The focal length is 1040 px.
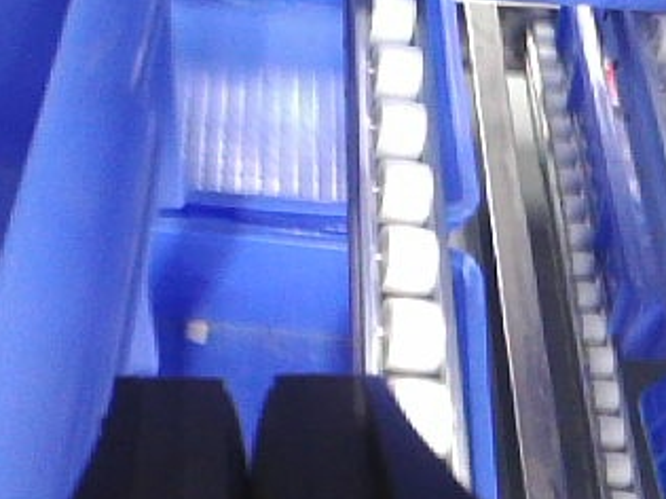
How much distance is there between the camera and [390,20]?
558 millimetres

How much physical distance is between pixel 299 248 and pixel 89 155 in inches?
28.09

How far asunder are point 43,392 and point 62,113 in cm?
5.6

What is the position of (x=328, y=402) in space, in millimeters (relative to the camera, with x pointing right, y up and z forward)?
(-1, -16, 113)

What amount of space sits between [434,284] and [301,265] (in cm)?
43.7

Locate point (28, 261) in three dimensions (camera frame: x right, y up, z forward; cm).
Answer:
(-5.3, -0.2, 17.8)

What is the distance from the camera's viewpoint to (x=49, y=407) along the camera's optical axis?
17.3 centimetres

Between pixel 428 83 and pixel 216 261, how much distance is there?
415 millimetres

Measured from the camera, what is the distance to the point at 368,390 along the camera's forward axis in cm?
11.6

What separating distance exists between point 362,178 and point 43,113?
314 millimetres

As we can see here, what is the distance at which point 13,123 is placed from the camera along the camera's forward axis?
1.200 feet

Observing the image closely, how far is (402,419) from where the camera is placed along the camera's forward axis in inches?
4.35

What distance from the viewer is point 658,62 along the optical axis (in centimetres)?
56.7

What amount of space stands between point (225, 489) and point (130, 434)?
0.013 m

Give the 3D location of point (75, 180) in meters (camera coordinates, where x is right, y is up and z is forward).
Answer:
(-0.047, 0.012, 0.188)

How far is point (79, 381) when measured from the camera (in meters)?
0.180

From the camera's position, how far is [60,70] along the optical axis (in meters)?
0.201

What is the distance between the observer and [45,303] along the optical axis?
0.175 metres
